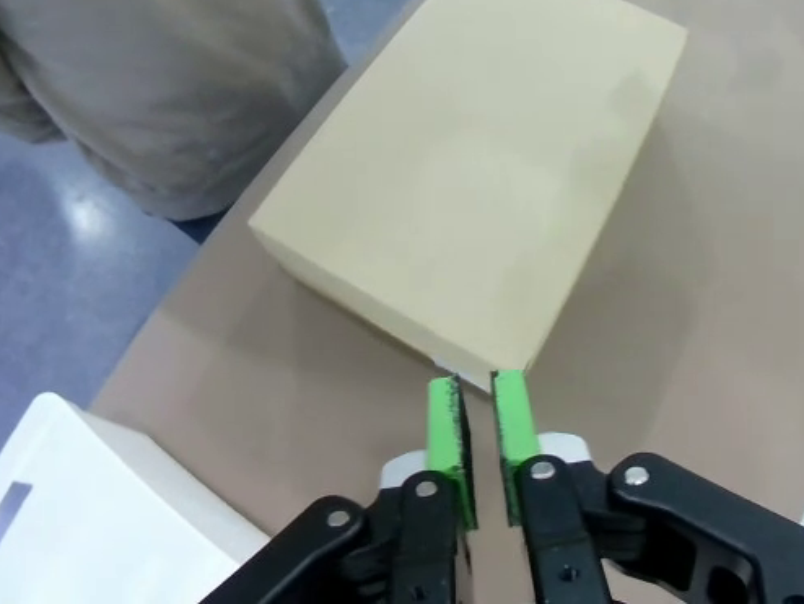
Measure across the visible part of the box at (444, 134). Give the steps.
Physical span ~ 21.4 cm
Endpoints: (352, 86), (606, 219)
Apparent span = sqrt((606 - 352)**2 + (219 - 86)**2) = 287 px
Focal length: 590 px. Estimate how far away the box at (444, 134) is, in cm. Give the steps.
Distance from the camera = focal length * physical span / apparent span = 590 * 21.4 / 287 = 44.0 cm
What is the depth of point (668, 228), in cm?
52.3
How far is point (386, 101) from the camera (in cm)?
43.2
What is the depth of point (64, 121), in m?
0.430
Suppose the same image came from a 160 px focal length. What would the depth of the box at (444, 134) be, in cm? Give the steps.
Distance from the camera = focal length * physical span / apparent span = 160 * 21.4 / 287 = 11.9 cm
